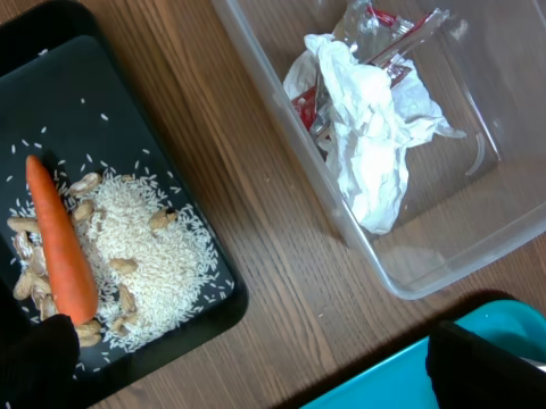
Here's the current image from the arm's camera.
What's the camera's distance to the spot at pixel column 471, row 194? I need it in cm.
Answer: 34.0 centimetres
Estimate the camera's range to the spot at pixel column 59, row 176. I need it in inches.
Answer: 11.4 inches
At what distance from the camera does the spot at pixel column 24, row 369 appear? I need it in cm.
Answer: 7.1 centimetres
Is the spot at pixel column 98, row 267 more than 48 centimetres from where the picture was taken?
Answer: no
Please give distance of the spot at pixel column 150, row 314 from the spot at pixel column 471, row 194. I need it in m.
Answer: 0.299 metres
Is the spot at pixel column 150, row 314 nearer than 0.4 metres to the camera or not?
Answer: yes
